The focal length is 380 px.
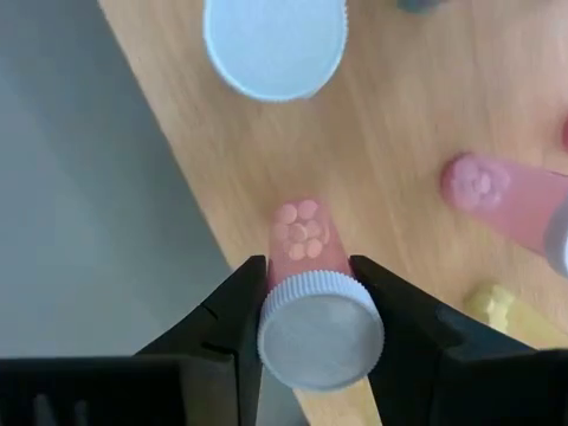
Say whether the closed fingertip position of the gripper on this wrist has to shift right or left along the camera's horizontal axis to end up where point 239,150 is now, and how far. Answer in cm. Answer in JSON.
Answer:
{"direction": "left", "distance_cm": 2.5}

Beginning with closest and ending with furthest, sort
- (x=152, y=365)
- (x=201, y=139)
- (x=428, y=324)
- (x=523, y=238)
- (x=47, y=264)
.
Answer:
(x=152, y=365) < (x=428, y=324) < (x=523, y=238) < (x=201, y=139) < (x=47, y=264)

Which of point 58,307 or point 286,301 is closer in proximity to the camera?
point 286,301

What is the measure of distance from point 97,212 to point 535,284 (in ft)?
0.66

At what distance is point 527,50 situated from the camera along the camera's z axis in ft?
0.45

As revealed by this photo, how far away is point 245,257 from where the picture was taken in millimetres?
149

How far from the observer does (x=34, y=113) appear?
0.535ft

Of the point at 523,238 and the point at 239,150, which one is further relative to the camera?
the point at 239,150

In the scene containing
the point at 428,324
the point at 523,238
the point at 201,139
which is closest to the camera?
the point at 428,324

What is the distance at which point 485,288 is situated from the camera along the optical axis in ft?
0.54

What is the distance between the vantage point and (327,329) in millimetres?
78

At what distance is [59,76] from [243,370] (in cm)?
15.3

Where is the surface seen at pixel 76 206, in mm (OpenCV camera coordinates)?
(-96, -3, 177)

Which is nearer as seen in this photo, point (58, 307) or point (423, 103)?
point (423, 103)

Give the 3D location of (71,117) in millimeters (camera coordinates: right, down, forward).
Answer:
(-92, -41, 165)

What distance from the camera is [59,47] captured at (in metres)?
0.16

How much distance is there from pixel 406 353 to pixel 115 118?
152 millimetres

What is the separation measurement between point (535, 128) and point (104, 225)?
0.19 metres

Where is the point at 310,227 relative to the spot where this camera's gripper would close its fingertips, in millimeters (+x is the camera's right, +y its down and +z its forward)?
(0, -13, 22)

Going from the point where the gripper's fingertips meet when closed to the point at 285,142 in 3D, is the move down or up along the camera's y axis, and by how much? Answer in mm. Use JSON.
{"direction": "up", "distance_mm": 43}

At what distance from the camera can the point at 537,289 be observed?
6.70 inches

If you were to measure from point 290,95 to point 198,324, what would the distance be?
1.77 inches

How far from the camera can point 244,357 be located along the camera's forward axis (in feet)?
0.23

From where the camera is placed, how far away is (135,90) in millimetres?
165

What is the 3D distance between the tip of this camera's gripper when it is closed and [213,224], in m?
0.05

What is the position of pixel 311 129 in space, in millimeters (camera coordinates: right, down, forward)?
(10, -30, 137)

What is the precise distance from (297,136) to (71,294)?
139 millimetres
